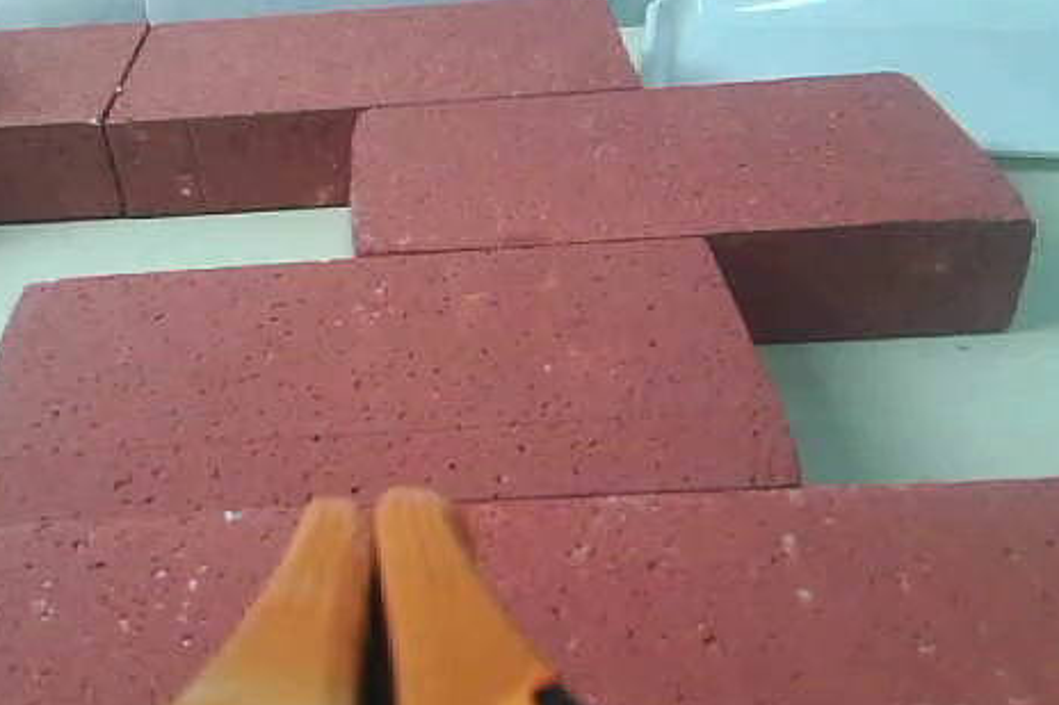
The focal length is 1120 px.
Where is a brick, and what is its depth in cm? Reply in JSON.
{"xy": [857, 215], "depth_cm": 38.8}
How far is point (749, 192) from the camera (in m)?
0.41
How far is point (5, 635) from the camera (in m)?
0.26
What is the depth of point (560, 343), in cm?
34.3
